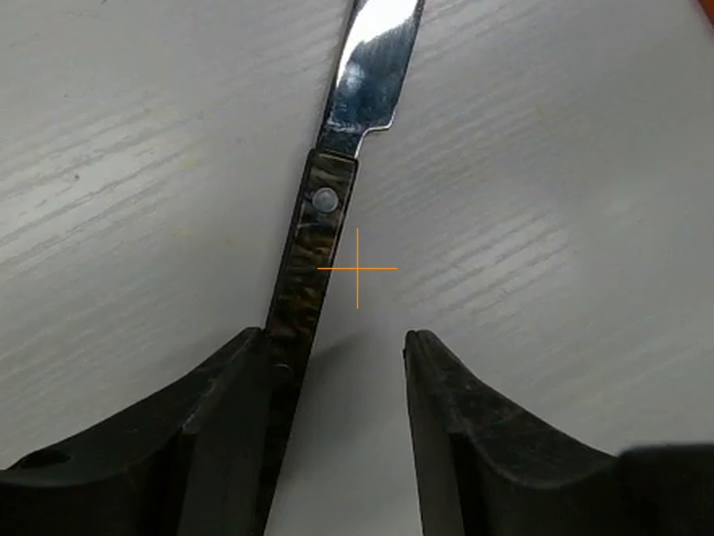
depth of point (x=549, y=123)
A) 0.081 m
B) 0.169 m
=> B
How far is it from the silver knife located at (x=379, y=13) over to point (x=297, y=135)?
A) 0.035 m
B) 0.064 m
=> A
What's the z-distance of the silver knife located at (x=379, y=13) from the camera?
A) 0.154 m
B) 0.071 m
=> A
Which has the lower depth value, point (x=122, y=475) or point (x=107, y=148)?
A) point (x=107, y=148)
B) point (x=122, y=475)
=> B
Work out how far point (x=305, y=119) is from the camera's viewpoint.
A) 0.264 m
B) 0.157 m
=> B
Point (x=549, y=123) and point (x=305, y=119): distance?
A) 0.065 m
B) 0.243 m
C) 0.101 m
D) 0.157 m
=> A
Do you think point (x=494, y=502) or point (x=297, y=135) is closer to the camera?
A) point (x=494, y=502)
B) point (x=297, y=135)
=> A
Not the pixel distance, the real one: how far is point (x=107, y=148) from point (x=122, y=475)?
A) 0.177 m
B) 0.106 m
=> B
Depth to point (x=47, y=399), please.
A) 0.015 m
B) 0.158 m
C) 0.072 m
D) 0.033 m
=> B
